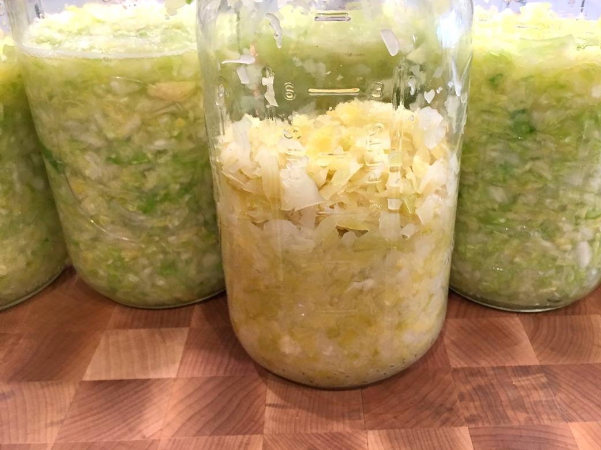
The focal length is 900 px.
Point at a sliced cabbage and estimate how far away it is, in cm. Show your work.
Position in the image: (548, 153)
Endpoints: (513, 309), (579, 21)
Size in pixels = sqrt((579 - 513)^2 + (309 - 21)^2) = 295 px
Physical size ≈ 15.9 cm
Distance = focal length * physical size / size in pixels = 900 * 15.9 / 295 = 48.5 cm
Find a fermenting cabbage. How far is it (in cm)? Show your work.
Position in the image: (127, 149)
Endpoints: (93, 4), (164, 305)
Size in pixels = sqrt((164 - 93)^2 + (305 - 4)^2) = 309 px
Physical size ≈ 16.6 cm
Distance = focal length * physical size / size in pixels = 900 * 16.6 / 309 = 48.3 cm
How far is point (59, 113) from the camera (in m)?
0.476
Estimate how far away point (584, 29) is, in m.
0.466
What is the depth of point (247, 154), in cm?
42.1
